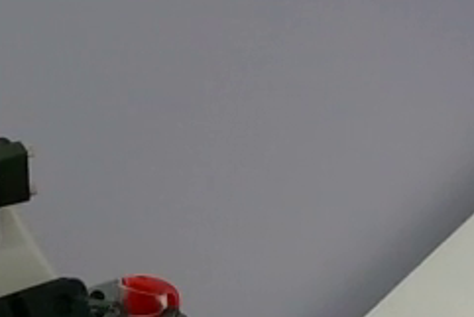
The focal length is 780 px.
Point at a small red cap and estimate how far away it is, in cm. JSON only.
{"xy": [148, 296], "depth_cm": 14.4}
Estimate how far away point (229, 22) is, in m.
0.814
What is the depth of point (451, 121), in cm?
89.1
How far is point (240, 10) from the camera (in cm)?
81.6
